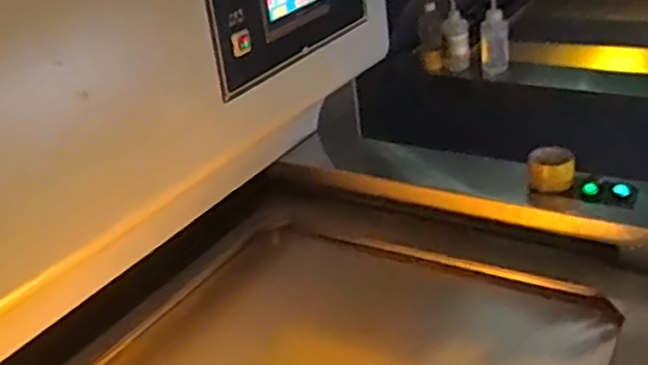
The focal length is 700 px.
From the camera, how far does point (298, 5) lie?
1.121m

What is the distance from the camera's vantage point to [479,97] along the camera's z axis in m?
2.009

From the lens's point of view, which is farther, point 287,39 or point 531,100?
point 531,100

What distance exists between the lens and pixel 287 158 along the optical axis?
1520 millimetres

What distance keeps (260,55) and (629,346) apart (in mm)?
733

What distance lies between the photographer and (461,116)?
2.083m

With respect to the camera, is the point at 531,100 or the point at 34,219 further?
the point at 531,100

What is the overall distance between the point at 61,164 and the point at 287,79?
0.640 meters

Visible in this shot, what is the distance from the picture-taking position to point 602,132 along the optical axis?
1875 mm

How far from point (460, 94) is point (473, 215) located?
767 millimetres

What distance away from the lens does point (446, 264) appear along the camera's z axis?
1.307 meters

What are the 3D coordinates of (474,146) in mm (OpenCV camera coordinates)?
(473, -115, 2136)

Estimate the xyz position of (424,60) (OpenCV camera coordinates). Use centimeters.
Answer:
(29.5, -35.6, 198.1)

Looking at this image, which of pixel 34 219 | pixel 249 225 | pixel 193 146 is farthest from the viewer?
pixel 249 225

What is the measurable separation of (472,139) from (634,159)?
1.549 feet

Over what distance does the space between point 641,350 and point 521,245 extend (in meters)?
0.308

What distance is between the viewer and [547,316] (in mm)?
1220

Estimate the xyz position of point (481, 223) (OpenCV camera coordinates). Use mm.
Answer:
(312, 78, 1355)

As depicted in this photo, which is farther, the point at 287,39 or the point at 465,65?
the point at 465,65

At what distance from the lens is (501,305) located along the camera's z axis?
1.280 meters

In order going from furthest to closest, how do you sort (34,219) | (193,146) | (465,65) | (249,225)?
1. (465,65)
2. (249,225)
3. (193,146)
4. (34,219)

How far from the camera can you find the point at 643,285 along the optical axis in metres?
1.209

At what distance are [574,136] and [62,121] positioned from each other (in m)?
1.529
